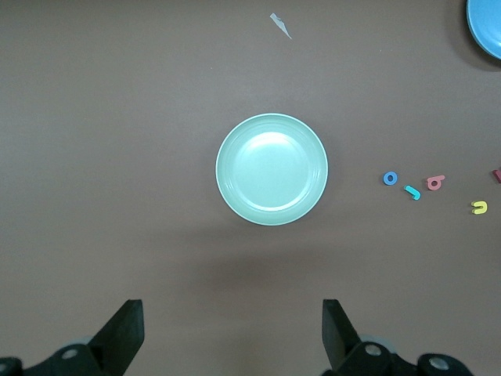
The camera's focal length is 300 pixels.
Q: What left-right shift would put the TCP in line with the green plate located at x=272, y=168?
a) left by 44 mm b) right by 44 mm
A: b) right by 44 mm
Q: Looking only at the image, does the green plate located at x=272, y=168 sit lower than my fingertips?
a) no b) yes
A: a) no
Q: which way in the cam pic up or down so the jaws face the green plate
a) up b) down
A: a) up
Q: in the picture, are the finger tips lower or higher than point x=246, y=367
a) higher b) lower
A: a) higher
